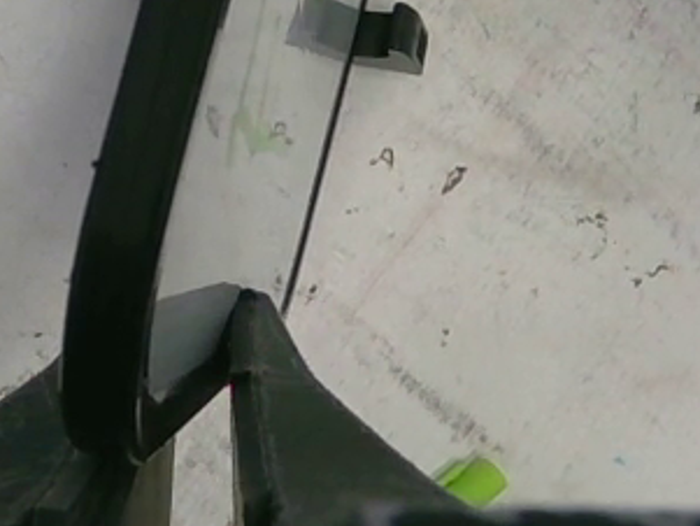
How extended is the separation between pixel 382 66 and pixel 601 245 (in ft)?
0.31

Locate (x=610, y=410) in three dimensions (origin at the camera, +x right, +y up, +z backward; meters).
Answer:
(0.083, -0.047, -0.342)

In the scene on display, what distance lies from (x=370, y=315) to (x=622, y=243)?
91 millimetres

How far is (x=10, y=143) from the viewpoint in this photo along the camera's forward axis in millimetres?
257

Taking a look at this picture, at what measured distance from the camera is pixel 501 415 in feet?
1.07

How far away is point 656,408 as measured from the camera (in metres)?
0.35

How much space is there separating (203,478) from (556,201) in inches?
5.50

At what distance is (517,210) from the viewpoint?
0.32 m

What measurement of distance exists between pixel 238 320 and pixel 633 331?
240mm

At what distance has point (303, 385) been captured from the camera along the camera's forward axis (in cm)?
10.5

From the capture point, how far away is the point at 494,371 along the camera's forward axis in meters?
0.32

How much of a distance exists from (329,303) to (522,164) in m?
0.08

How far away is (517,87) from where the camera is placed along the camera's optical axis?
31.9 cm

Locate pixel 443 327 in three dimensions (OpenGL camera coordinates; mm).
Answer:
(27, -19, -315)

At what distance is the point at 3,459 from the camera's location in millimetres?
82

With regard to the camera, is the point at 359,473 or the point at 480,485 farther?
the point at 480,485

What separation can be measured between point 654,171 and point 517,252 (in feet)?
0.19

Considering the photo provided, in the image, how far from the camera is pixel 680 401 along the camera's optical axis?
1.159ft

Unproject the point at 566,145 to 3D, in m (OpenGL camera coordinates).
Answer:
(0.067, 0.038, -0.328)

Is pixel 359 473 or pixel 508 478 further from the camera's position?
pixel 508 478
